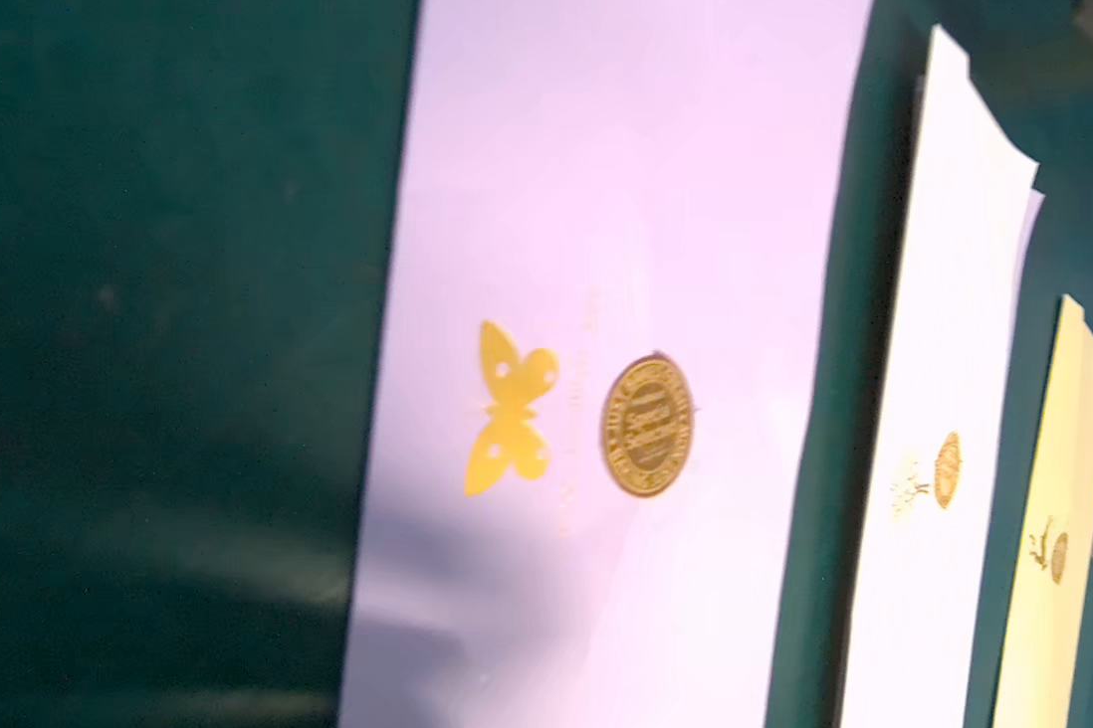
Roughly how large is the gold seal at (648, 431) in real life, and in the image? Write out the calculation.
True size ≈ 2.5 cm
Edge pixels: (648, 356), (648, 497)
Size in the image = 497 − 356 = 141 px
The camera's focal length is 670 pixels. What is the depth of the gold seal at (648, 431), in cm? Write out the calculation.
Depth = focal length × true size / size in the image = 670 × 2.5 / 141 = 11.9 cm
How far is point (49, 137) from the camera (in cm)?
6.6
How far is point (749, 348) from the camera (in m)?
0.144
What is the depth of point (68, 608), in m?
0.071
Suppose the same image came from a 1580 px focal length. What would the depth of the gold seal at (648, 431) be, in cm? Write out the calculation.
Depth = focal length × true size / size in the image = 1580 × 2.5 / 141 = 28.0 cm
